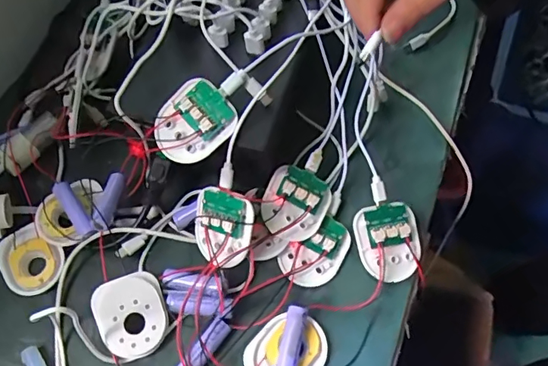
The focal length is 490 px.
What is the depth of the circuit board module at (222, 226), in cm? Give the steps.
Opposite edges: (224, 190), (224, 268)
Real size ≈ 5.6 cm
Apparent size = 268 - 190 = 78 px
Distance from the camera = focal length × real size / apparent size = 490 × 5.6 / 78 = 35.2 cm
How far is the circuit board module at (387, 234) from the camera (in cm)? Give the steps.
Opposite edges: (387, 202), (387, 283)
Real size ≈ 6.1 cm
Apparent size = 283 - 202 = 81 px
Distance from the camera = focal length × real size / apparent size = 490 × 6.1 / 81 = 36.9 cm
